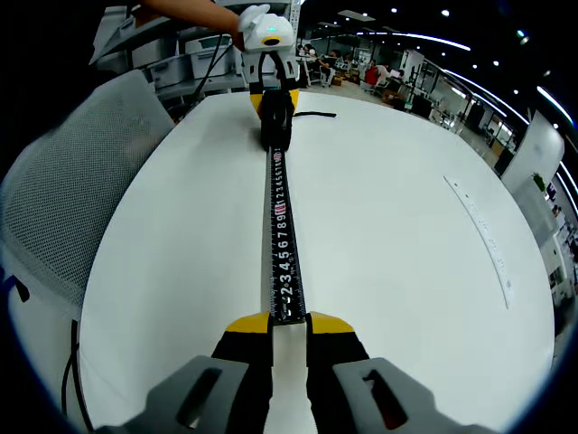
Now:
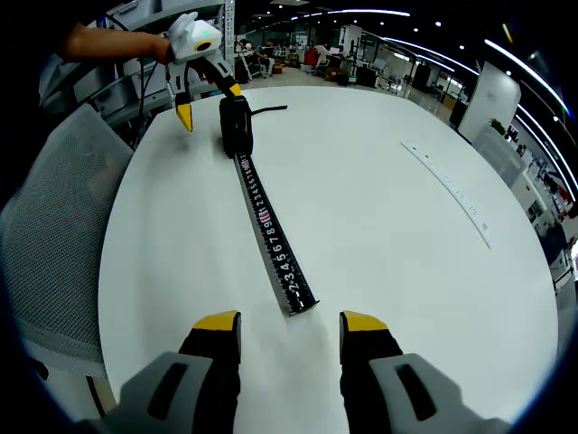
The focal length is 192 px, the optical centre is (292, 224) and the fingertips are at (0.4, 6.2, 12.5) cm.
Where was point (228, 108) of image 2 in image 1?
[270, 100]
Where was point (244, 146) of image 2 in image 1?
[280, 141]
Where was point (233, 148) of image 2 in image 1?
[269, 140]
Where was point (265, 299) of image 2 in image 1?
[250, 295]
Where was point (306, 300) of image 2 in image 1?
[295, 310]
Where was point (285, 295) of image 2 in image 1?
[273, 297]
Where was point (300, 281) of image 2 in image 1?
[295, 287]
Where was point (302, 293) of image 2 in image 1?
[293, 301]
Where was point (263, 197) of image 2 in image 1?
[284, 190]
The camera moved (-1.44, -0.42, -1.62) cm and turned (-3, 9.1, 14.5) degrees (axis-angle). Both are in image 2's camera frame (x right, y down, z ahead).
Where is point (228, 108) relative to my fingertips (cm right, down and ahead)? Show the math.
In image 1: (270, 100)
Lens distortion: too large to triangulate
Estimated depth: about 22.3 cm
Right of the camera: about -9.0 cm
Down from the camera: about -16.3 cm
From the fingertips = (right, down, depth) - fingertips = (-9.0, -16.3, 22.3) - (0.4, 6.2, 12.5) = (-9.4, -22.5, 9.8) cm
Would the fingertips close on that exact spot? no
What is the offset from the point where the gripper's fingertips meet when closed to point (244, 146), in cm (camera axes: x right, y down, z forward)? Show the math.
In image 1: (280, 141)
Lens distortion: too large to triangulate
Estimated depth: about 25.7 cm
Right of the camera: about -7.0 cm
Down from the camera: about -11.2 cm
From the fingertips = (right, down, depth) - fingertips = (-7.0, -11.2, 25.7) - (0.4, 6.2, 12.5) = (-7.4, -17.4, 13.2) cm
Would the fingertips close on that exact spot? no
